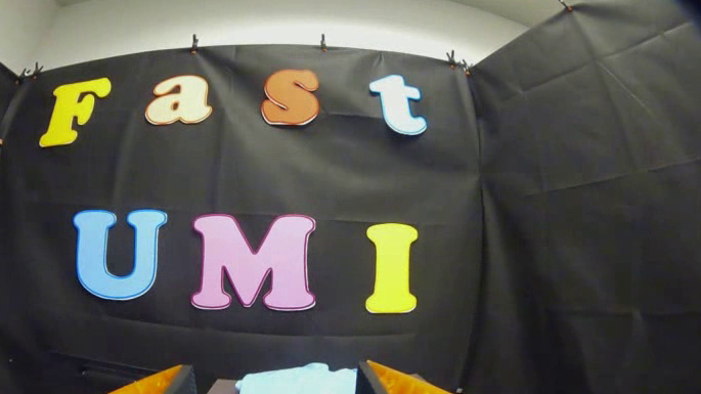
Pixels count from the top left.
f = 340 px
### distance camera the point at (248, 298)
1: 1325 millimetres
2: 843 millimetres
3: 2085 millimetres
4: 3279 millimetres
2

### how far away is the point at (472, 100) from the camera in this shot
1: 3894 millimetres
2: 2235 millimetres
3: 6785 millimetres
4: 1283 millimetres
4

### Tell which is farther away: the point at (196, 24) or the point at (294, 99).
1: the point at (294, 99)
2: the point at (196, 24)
2

